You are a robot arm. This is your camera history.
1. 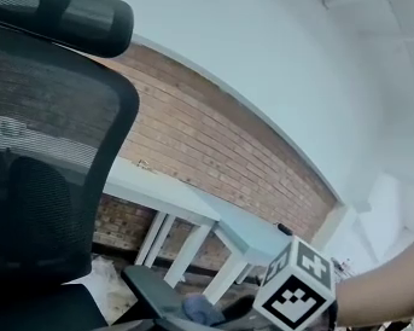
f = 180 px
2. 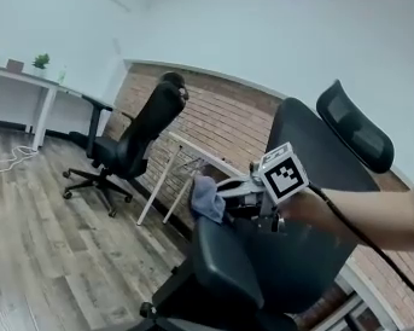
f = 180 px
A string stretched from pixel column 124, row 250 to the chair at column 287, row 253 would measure 89.7 centimetres.
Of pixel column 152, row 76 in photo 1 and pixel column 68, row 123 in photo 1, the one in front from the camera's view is pixel column 68, row 123 in photo 1.
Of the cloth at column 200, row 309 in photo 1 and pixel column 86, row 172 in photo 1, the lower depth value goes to the cloth at column 200, row 309 in photo 1.
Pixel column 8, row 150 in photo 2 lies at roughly 112.0 centimetres from the camera.
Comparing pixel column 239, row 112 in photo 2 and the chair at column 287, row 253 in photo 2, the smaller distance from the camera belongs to the chair at column 287, row 253 in photo 2.
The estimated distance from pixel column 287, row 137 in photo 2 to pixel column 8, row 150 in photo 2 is 208.9 centimetres.
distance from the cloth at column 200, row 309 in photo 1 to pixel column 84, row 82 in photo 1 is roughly 48.3 centimetres
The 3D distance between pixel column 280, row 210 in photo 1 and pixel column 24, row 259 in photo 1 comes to 190.1 centimetres.
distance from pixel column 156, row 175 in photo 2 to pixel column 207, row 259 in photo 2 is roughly 181.7 centimetres
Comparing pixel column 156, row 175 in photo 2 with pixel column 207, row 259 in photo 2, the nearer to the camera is pixel column 207, row 259 in photo 2.
